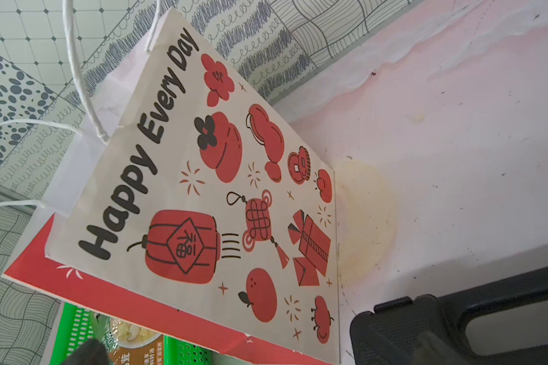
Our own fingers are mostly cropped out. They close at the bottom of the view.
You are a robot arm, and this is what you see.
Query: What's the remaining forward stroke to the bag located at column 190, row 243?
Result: 112 millimetres
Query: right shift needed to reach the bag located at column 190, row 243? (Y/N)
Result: N
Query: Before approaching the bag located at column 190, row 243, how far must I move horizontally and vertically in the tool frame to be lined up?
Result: left 45 millimetres, then down 52 millimetres
